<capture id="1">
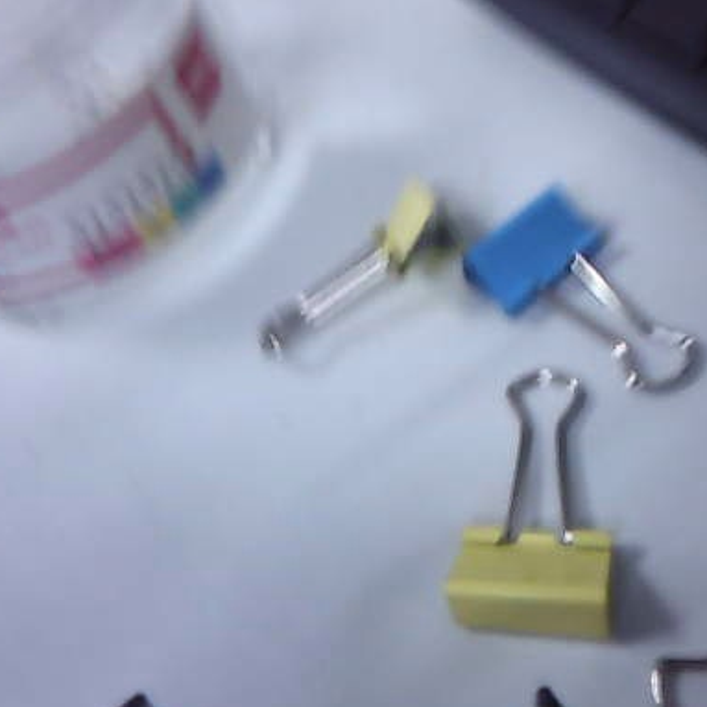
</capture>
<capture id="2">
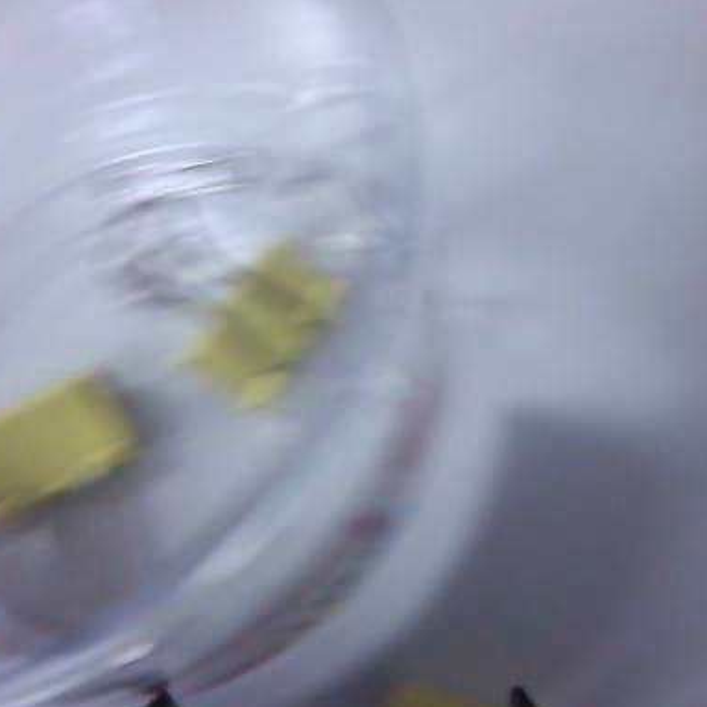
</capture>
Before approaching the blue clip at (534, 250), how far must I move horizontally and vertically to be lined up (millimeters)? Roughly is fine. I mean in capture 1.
Right 28mm, then up 15mm.
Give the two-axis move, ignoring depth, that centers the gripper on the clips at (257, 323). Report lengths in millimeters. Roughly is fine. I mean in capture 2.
Left 22mm, then up 14mm.
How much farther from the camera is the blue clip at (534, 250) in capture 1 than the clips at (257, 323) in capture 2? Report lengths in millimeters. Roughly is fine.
26mm.
